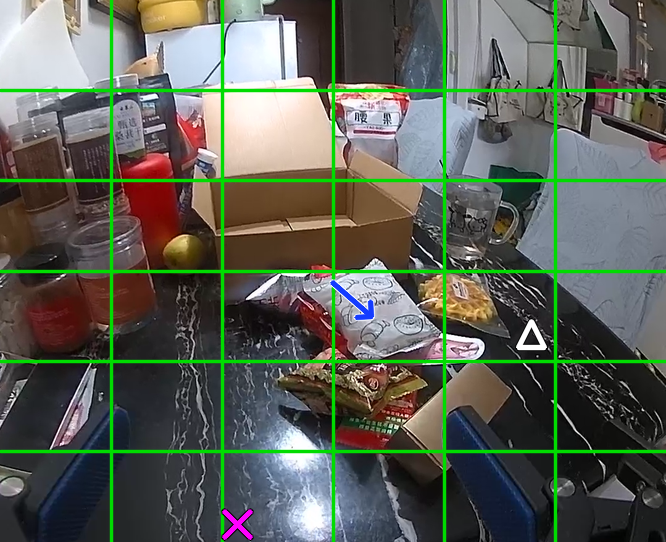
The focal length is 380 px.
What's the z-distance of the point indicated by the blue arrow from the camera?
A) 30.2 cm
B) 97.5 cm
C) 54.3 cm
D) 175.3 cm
A) 30.2 cm

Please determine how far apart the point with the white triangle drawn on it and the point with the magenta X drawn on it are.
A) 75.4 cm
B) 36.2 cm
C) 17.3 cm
B) 36.2 cm

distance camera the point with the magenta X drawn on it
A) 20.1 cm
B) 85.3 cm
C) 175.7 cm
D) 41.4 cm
A) 20.1 cm

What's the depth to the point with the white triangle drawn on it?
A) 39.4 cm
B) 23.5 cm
A) 39.4 cm

